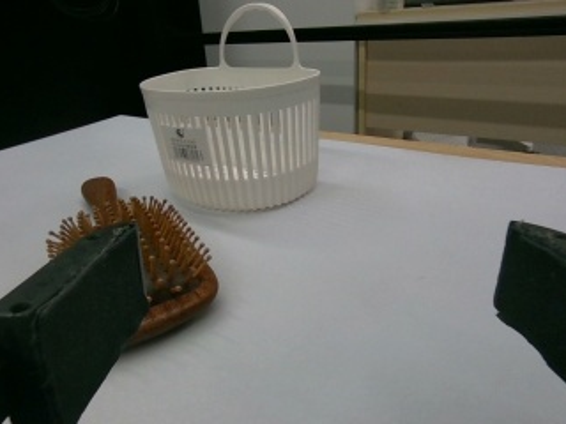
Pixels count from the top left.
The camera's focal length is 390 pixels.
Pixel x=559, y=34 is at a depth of 34 inches.
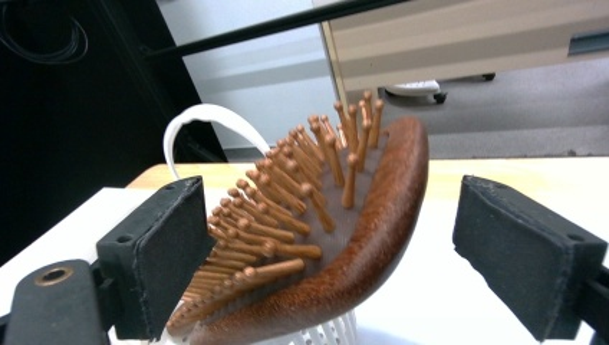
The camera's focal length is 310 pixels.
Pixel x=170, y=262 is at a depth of 3 inches.
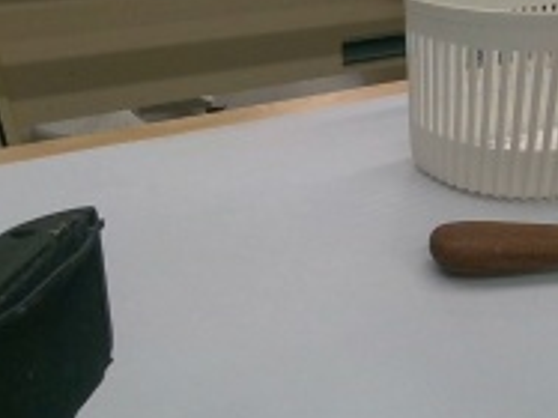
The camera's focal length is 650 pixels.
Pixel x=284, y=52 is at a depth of 63 inches.
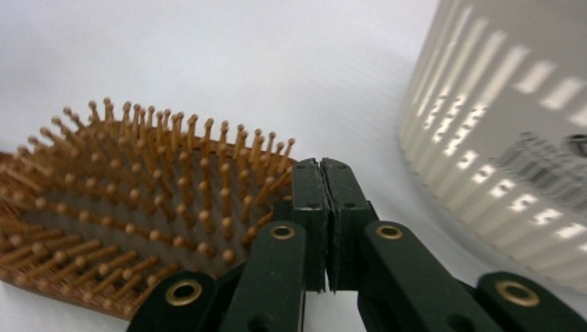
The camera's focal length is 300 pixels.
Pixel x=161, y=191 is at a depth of 4 inches.
